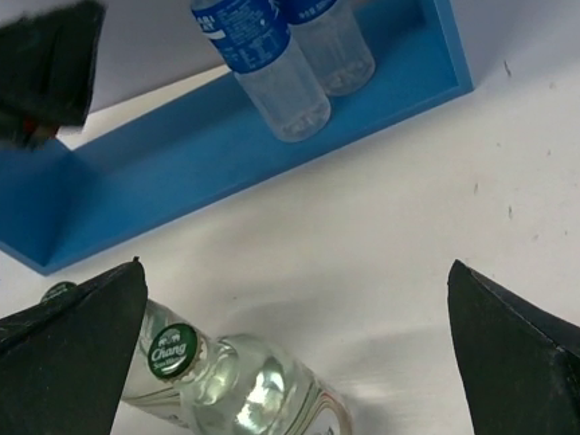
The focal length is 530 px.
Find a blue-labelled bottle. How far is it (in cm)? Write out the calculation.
Pixel: (238, 14)
Endpoints: (218, 50), (281, 14)
Size in the image = sqrt((281 - 218)^2 + (50 - 14)^2) = 73 px
True size ≈ 6.1 cm
Depth = focal length * true size / size in the image = 530 * 6.1 / 73 = 44.3 cm
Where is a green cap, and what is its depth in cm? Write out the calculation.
Pixel: (175, 349)
Endpoints: (152, 372), (195, 330)
Size in the image = sqrt((195 - 152)^2 + (372 - 330)^2) = 60 px
True size ≈ 2.7 cm
Depth = focal length * true size / size in the image = 530 * 2.7 / 60 = 23.9 cm
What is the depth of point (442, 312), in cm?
38.0
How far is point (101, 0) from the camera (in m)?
0.646
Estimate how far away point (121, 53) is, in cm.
70.5
